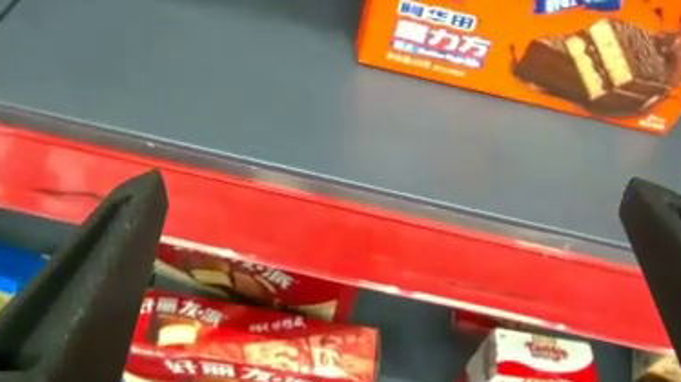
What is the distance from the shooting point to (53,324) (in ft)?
0.273

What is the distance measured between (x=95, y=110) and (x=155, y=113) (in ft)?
0.085

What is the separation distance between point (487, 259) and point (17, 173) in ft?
0.700

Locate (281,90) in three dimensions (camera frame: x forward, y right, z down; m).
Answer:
(0.296, -0.028, -0.049)

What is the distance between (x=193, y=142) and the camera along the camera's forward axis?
0.266 metres

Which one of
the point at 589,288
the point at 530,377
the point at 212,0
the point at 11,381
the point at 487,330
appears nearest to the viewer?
the point at 11,381

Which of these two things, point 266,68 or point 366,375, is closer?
point 266,68

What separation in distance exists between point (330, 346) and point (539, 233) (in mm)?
313

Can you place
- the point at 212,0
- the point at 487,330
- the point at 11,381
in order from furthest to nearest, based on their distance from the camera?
the point at 487,330, the point at 212,0, the point at 11,381

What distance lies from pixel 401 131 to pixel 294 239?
0.074 m

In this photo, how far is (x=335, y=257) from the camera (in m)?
0.272

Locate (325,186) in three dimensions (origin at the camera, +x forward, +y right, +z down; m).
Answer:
(0.264, -0.006, -0.002)

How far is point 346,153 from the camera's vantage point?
276 millimetres

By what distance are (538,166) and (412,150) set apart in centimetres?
6.4

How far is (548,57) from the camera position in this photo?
0.969 feet

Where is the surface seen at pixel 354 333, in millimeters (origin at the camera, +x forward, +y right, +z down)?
(546, 13, 132)

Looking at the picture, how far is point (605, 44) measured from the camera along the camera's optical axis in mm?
286

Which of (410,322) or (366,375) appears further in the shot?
(410,322)

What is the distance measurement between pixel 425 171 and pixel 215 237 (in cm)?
10.0

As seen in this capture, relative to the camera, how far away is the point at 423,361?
65.3 cm

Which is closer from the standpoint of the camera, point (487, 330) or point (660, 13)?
point (660, 13)

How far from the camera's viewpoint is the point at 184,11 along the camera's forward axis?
0.324 meters

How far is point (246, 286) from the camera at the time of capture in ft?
2.052
